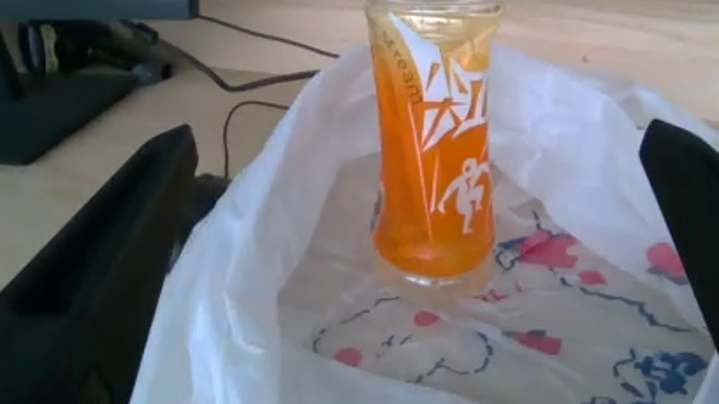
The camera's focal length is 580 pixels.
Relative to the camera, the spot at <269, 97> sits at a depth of 58.6 centimetres.
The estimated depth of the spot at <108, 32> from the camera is 66.2 centimetres.
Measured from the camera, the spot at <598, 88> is 36.9 centimetres away.
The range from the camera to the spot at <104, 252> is 8.8 centimetres.
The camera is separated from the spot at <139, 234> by 9.4 centimetres.
